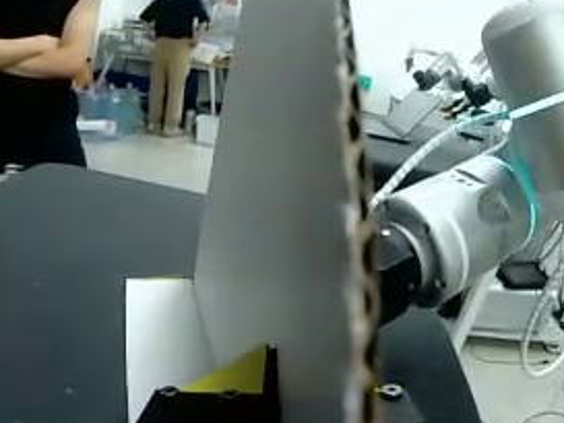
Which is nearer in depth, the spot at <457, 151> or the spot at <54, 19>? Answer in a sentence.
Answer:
The nearer one is the spot at <54, 19>.
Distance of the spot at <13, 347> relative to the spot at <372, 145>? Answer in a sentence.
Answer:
It comes to 132.5 cm.
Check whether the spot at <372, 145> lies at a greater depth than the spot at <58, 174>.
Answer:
yes
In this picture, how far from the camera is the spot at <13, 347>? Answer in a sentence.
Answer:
That's 31.2 cm.
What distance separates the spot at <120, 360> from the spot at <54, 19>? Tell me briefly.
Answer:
Around 110.8 cm, point to point.
